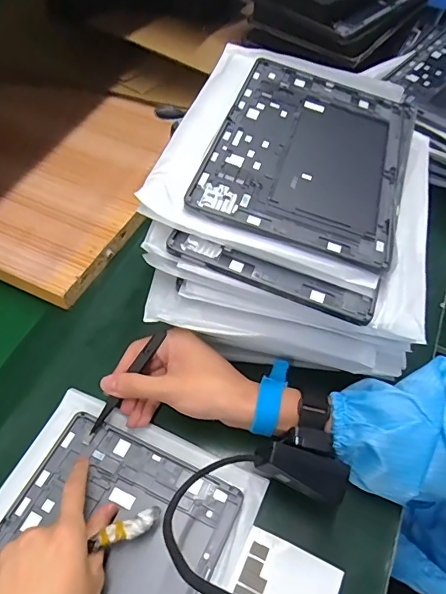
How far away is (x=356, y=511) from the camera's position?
0.39 metres

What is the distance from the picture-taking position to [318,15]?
1.960 ft

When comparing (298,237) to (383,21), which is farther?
(383,21)

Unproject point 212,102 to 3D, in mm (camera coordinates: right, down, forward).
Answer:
(-10, -185, 451)

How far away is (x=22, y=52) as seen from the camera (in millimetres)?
744

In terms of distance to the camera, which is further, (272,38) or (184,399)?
(272,38)

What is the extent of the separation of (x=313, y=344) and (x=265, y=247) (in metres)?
0.09

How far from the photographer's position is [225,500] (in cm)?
37.4

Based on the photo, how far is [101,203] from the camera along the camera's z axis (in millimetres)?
546

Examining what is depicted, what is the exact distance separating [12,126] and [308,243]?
477mm

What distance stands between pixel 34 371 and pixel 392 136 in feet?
1.43

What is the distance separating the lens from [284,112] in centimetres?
46.9

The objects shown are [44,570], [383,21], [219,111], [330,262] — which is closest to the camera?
[44,570]

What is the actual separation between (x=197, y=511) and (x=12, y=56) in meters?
0.74

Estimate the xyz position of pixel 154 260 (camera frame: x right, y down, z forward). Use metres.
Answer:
(-0.056, -0.028, 0.372)

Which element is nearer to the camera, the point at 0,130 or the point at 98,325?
the point at 98,325

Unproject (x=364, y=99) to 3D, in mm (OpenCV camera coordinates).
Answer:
(154, -213, 510)

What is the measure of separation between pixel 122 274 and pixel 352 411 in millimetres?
279

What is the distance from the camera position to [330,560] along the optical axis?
361 mm

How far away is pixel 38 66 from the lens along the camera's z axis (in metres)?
0.71

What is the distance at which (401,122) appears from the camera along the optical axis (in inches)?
19.56

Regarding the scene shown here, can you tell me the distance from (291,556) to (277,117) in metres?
0.40

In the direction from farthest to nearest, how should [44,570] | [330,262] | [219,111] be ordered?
[219,111] > [330,262] > [44,570]
